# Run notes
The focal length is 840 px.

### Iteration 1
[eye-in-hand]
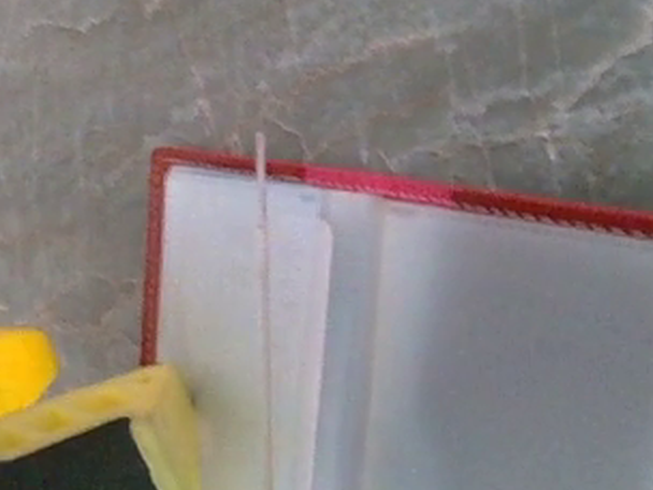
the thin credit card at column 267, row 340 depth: 17.1 cm.
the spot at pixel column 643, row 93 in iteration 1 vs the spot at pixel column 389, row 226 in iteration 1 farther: The spot at pixel column 389, row 226 in iteration 1.
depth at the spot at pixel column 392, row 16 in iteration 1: 16.0 cm.

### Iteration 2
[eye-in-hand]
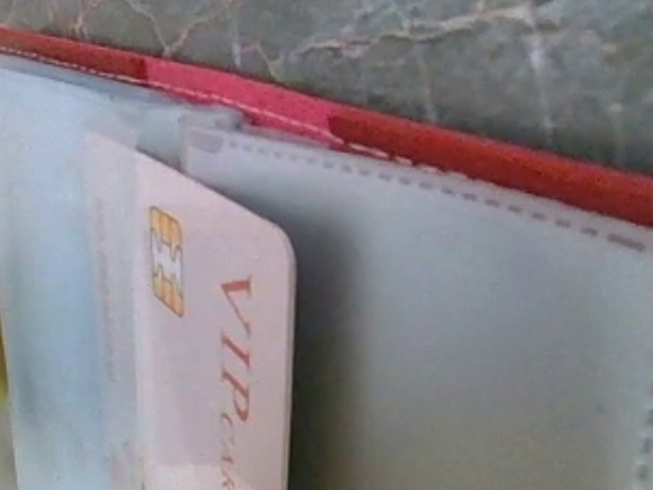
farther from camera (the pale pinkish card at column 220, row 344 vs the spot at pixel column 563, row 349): The pale pinkish card at column 220, row 344.
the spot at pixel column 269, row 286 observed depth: 8.2 cm.
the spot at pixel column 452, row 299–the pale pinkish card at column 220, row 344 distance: 3.0 cm.

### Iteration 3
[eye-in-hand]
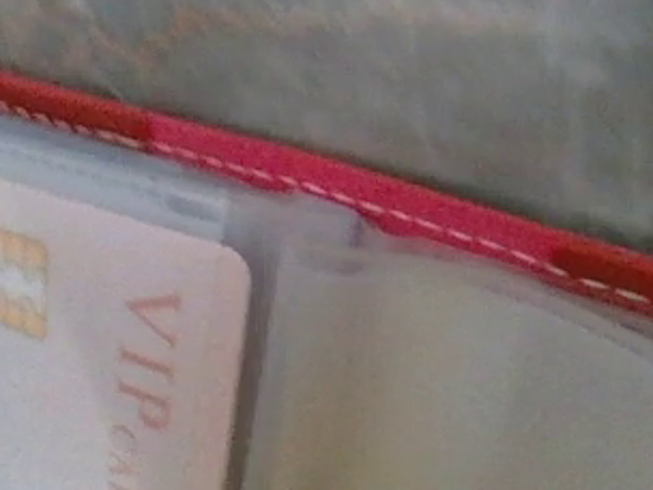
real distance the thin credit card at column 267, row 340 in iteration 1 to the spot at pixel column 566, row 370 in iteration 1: 6.3 cm.
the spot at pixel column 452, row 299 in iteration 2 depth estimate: 7.4 cm.

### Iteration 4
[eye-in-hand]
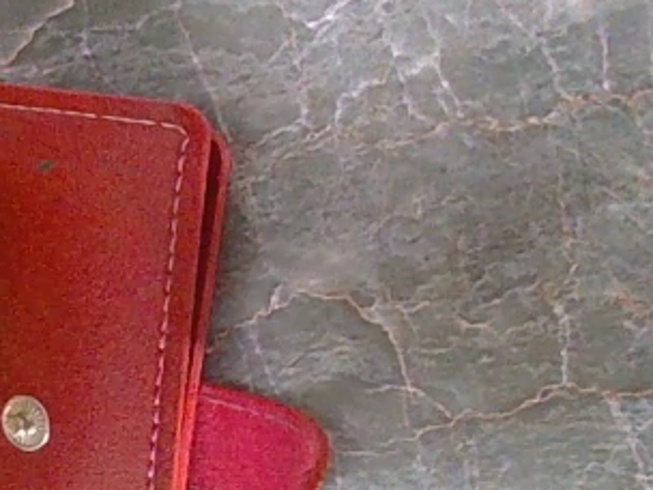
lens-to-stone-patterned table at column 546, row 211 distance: 12.0 cm.
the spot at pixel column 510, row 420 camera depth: 12.6 cm.
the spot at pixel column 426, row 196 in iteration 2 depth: 7.4 cm.
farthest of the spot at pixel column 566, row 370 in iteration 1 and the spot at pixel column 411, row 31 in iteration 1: The spot at pixel column 411, row 31 in iteration 1.
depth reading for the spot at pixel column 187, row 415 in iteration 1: 18.9 cm.
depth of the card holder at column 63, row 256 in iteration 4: 12.4 cm.
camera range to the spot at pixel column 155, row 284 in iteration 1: 21.0 cm.
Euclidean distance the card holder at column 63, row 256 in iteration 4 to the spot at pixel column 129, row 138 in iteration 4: 2.1 cm.
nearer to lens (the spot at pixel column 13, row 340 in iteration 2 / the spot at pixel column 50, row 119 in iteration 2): The spot at pixel column 50, row 119 in iteration 2.
